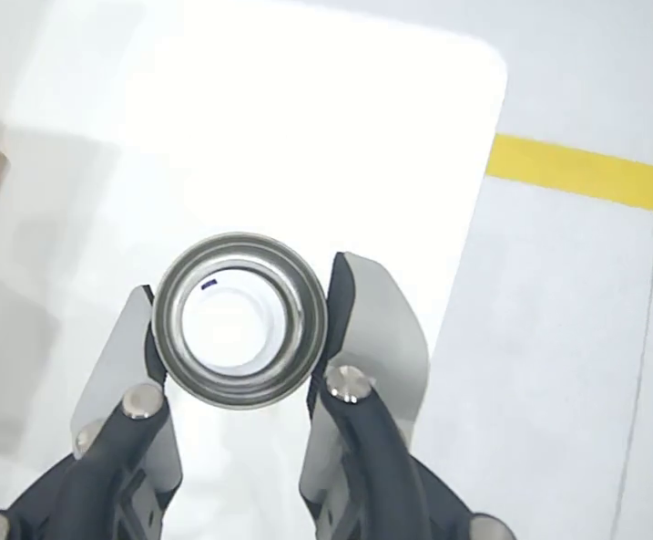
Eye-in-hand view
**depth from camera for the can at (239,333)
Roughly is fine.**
0.11 metres

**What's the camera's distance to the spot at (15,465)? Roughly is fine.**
0.26 metres

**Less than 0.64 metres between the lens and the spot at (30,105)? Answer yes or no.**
Yes

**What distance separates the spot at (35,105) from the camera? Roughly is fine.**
0.31 metres

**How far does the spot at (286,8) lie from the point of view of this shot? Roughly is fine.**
0.32 metres

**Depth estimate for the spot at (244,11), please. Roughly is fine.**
0.32 metres

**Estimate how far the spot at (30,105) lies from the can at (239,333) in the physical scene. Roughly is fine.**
0.33 metres

